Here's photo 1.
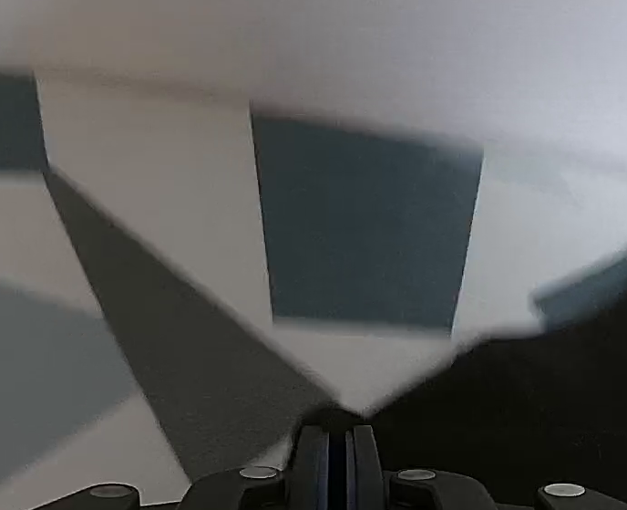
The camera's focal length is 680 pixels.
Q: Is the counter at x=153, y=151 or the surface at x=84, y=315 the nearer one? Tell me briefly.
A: The surface at x=84, y=315 is in front.
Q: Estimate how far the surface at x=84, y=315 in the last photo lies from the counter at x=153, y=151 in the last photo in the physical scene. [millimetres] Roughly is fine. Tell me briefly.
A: Estimated: 79 millimeters.
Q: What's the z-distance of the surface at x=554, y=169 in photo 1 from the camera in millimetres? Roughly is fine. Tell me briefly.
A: Maybe 313 millimeters.
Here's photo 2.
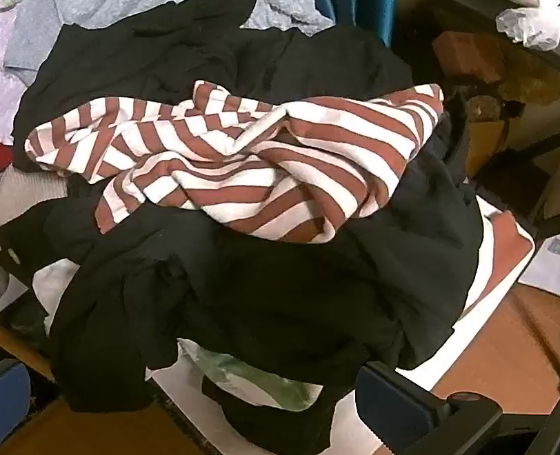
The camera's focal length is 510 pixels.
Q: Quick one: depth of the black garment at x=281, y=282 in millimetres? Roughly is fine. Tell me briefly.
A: Maybe 417 millimeters.
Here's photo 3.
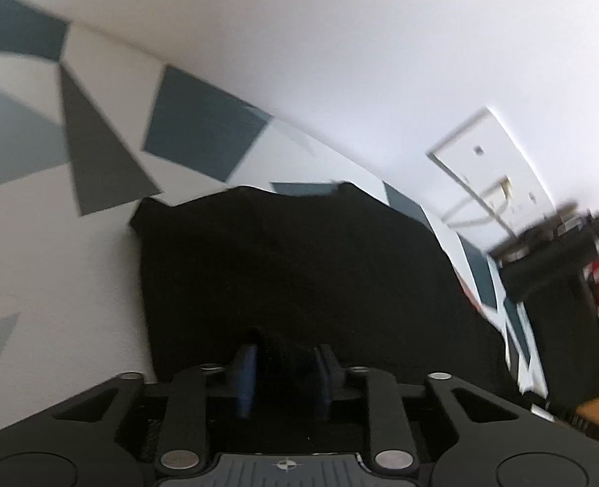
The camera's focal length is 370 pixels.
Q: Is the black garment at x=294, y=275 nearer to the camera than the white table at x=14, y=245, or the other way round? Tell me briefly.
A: The white table is in front.
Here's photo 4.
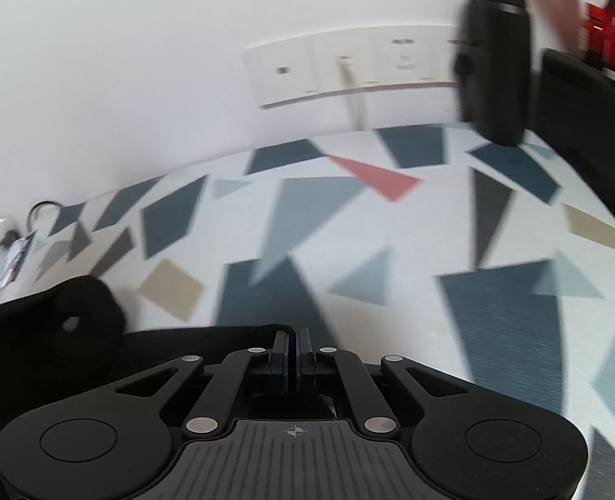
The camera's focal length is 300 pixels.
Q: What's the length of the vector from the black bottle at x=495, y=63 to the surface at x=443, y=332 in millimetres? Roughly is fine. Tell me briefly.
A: The distance is about 340 millimeters.
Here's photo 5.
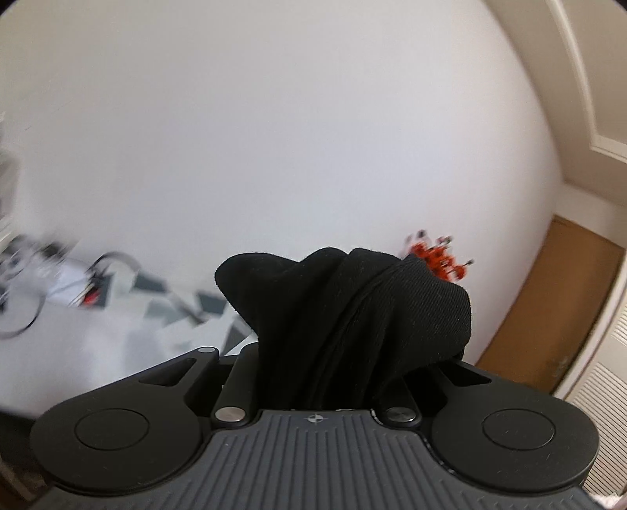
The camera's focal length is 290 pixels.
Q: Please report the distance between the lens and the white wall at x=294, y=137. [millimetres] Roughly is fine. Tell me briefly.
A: 758 millimeters, roughly.
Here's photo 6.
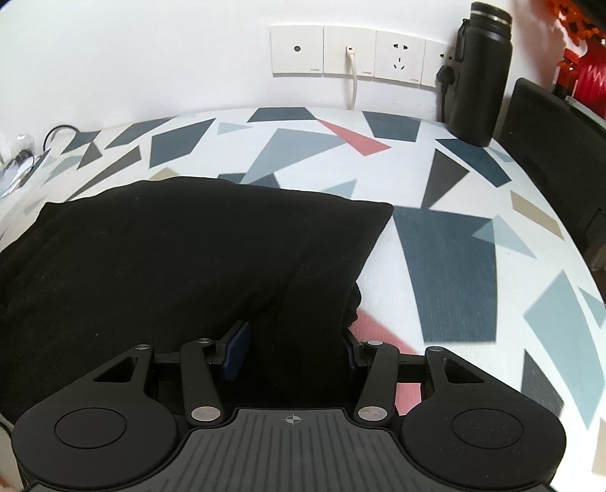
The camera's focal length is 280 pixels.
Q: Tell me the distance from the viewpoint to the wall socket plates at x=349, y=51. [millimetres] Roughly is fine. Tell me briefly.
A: Approximately 363 millimeters.
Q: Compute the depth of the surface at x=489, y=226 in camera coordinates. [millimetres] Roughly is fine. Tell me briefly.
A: It's about 237 millimeters away.
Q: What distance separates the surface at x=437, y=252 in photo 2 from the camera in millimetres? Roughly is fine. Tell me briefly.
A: Its depth is about 405 millimeters.
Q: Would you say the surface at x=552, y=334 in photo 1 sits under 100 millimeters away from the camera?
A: no
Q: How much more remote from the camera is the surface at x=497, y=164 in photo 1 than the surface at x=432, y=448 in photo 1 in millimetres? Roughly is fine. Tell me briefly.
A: by 119 millimeters
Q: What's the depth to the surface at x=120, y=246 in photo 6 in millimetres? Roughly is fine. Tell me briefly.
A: Maybe 181 millimeters.
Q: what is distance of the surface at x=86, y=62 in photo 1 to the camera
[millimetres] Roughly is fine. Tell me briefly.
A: Approximately 266 millimeters.
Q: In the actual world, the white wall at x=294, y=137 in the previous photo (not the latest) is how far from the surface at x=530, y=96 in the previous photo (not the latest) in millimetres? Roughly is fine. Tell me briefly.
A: Somewhere around 1554 millimeters.
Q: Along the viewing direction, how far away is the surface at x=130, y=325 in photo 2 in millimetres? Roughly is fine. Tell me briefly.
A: Roughly 473 millimeters.
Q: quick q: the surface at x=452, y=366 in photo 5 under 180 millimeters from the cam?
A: yes
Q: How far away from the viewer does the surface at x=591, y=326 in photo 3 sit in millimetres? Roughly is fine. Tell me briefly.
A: That's 492 millimeters.
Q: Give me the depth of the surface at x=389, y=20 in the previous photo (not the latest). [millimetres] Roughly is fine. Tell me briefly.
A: Roughly 705 millimeters from the viewpoint.
